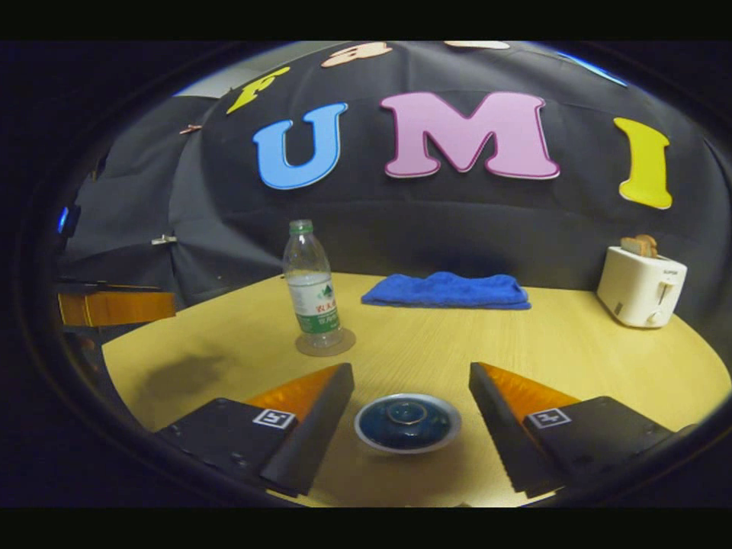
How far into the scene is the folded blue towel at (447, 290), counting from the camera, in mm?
Estimated at 489 mm.
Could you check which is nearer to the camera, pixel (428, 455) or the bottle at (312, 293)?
Pixel (428, 455).
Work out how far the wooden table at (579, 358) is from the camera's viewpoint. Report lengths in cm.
Approximately 22.5 cm.
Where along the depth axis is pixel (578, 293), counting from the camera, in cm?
Looks like 42.0 cm.
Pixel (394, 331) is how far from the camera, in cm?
39.4 cm, roughly.
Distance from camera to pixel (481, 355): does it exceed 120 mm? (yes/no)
Yes.
